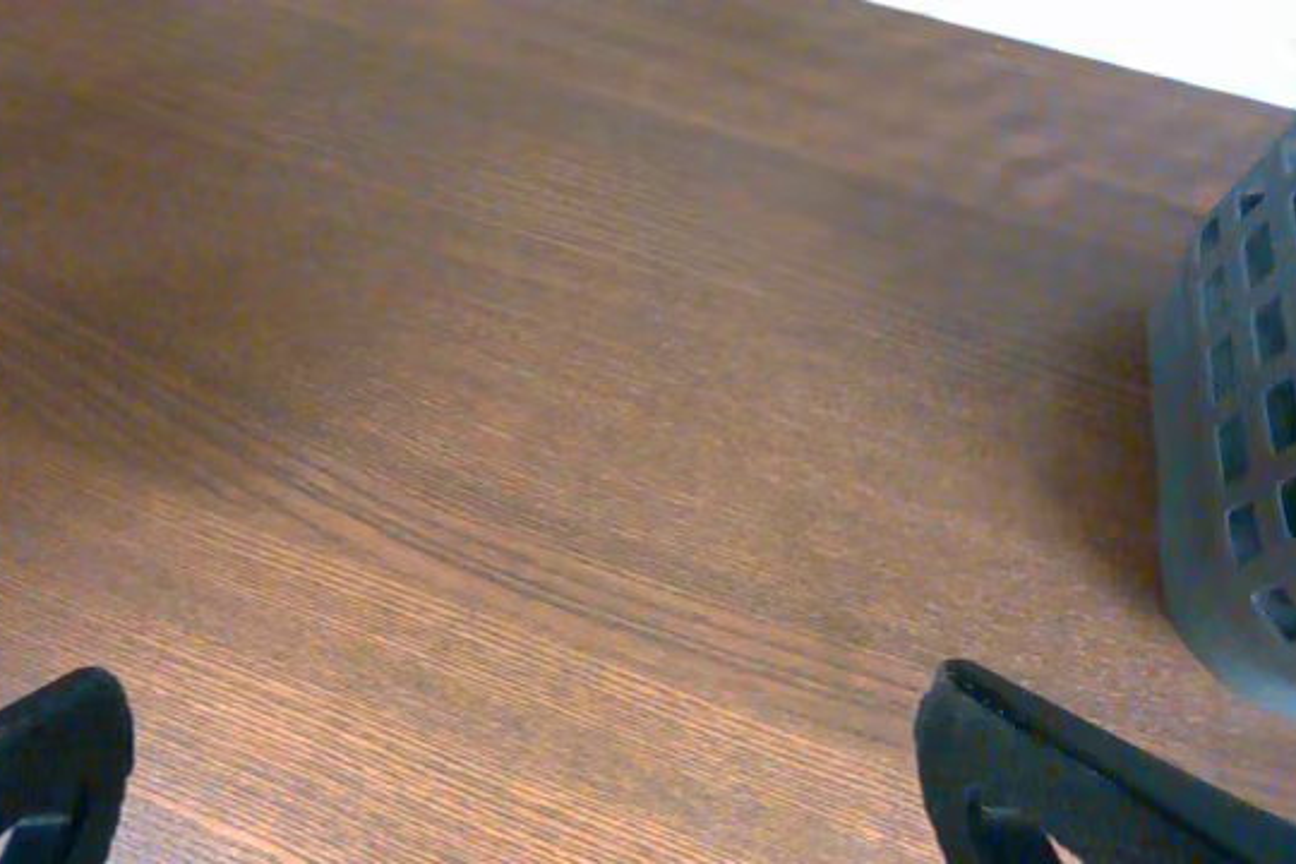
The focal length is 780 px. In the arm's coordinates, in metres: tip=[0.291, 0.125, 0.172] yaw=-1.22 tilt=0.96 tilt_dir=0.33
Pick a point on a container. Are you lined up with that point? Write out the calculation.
Container: pixel (1237, 457)
Going straight down, the gripper lands at: (519, 803)
Gap right in the picture ≈ 0.252 m
Gap up in the picture ≈ 0.111 m
Picture right, in the arm's axes = (cos(yaw), sin(yaw)) = (cos(-1.22), sin(-1.22)) = (0.344, -0.939)
Picture up, in the arm's axes = (-sin(yaw), cos(yaw)) = (0.939, 0.344)
Move = gap right · picture right + gap up · picture up = 0.252 · (0.344, -0.939) + 0.111 · (0.939, 0.344) = (0.191, -0.198) m
Goal = tip + move = (0.291, 0.125) + (0.191, -0.198) = (0.482, -0.073) m
Length of the move = √(0.191² + (-0.198)²) = 0.275 m
Lined up (within 0.02 m)? 0.275 ≥ 0.02, so no
